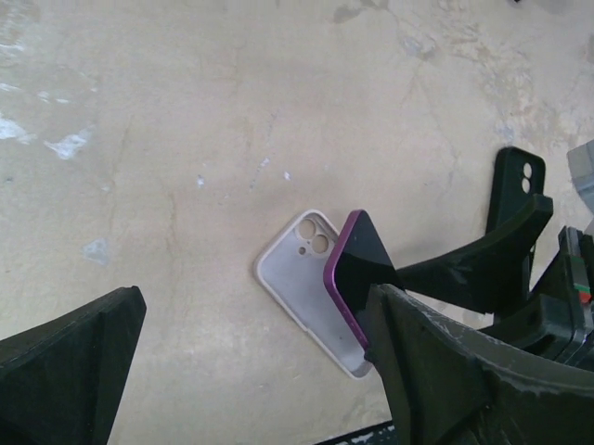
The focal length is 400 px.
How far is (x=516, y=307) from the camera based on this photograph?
270 mm

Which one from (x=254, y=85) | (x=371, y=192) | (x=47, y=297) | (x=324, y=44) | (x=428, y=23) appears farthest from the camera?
(x=428, y=23)

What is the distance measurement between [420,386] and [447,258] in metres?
0.209

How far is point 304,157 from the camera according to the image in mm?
328

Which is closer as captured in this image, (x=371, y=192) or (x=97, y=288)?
(x=97, y=288)

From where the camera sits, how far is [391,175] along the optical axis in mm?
373

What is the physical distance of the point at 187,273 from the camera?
0.932 feet

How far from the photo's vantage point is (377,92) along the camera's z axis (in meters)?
0.363

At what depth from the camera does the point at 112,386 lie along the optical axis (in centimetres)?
11.9

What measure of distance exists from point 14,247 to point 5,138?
6.6 cm

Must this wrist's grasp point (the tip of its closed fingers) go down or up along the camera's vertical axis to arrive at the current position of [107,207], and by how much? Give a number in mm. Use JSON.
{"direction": "up", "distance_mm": 37}

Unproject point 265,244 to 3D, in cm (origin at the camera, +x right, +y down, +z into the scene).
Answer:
(-2.5, 1.7, 31.4)

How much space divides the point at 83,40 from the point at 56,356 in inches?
9.14

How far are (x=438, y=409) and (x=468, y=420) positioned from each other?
0.046 feet

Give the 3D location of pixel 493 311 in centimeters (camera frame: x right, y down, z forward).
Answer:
(14.8, 6.8, 30.6)

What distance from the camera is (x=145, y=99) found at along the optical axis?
267 mm

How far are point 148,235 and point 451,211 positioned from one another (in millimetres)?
297

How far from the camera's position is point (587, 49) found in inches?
20.69

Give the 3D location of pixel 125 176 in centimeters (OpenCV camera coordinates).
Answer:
(-11.5, -3.1, 26.2)

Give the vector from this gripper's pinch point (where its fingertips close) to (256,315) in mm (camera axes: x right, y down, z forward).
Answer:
(-17, 47, 164)

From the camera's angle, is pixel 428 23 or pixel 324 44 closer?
pixel 324 44

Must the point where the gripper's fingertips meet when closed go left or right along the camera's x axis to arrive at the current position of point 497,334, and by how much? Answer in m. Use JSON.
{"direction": "right", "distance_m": 0.119}

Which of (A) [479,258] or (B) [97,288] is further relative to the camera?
(A) [479,258]

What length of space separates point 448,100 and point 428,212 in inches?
4.55

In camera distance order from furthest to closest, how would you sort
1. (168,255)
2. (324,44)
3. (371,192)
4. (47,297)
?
(371,192) > (324,44) > (168,255) > (47,297)

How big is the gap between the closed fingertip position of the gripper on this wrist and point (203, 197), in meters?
0.157

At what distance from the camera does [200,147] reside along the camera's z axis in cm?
28.6
